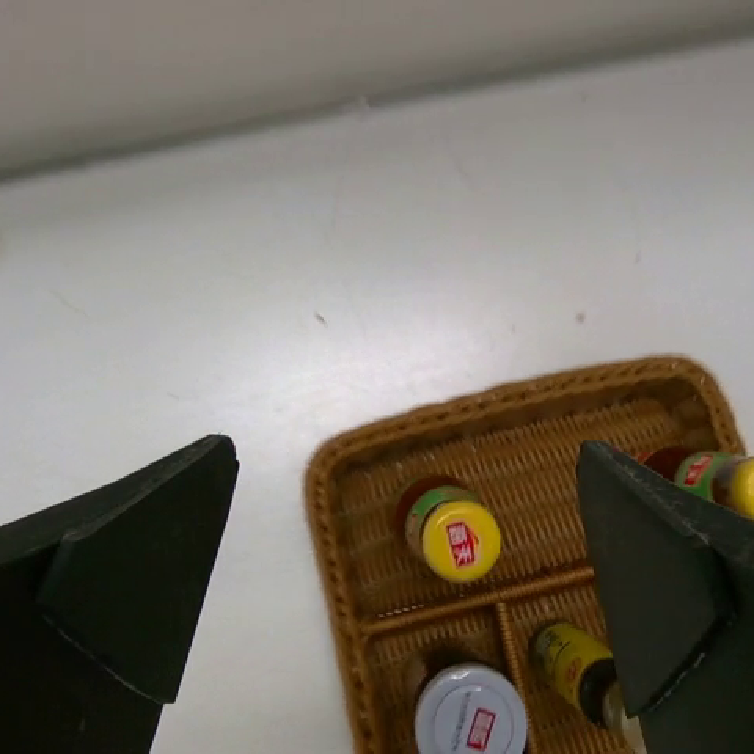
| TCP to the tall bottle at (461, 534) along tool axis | 0.035 m |
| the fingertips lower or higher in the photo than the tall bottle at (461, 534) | higher |
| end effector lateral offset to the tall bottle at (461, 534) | 0.020 m to the right |
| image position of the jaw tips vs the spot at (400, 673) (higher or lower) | higher |
